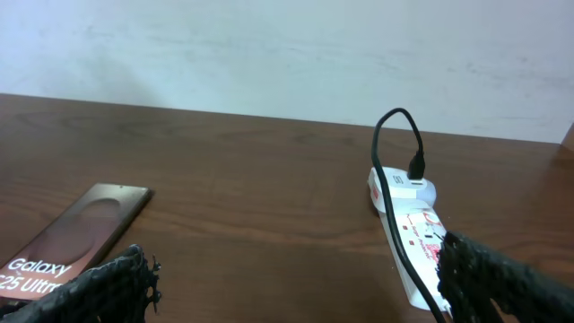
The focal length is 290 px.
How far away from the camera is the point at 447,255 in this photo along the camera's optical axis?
87 mm

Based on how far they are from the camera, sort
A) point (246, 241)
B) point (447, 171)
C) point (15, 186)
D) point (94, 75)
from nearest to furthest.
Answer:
point (246, 241) → point (15, 186) → point (447, 171) → point (94, 75)

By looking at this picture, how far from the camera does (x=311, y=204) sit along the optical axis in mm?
379

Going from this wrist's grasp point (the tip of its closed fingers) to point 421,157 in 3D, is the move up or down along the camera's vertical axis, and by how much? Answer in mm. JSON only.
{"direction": "up", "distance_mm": 38}

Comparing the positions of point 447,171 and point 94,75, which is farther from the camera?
point 94,75

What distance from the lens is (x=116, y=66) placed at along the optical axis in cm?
59.5

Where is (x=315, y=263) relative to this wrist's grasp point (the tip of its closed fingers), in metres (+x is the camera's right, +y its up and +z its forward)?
(0.032, -0.071, 0.203)

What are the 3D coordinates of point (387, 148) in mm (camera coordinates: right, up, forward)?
(187, 21, 529)

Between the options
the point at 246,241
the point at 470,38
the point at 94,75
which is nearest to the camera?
the point at 246,241

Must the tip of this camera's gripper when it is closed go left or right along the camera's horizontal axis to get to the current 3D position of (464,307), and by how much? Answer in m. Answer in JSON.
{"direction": "right", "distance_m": 0.049}

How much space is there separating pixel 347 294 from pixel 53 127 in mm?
566

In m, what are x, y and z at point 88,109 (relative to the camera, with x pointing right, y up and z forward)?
(-0.405, 0.106, 0.597)

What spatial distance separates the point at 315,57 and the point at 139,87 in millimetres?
372

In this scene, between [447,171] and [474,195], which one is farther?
[447,171]

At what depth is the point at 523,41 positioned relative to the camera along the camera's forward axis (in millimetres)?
512

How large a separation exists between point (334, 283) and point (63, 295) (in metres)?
0.251

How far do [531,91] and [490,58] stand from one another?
110mm

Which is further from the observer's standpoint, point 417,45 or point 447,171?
point 417,45

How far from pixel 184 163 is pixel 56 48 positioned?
16.33 inches

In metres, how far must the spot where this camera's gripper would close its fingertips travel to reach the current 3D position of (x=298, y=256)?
0.220

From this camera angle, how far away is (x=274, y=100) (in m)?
0.603

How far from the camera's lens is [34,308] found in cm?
6.1

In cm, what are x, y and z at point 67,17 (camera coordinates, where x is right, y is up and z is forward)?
(-41.8, 27.5, 55.5)

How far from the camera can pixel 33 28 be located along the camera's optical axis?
0.571 meters

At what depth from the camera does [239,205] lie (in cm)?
36.8

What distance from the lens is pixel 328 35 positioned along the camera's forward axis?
534 mm

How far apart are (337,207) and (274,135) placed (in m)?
0.220
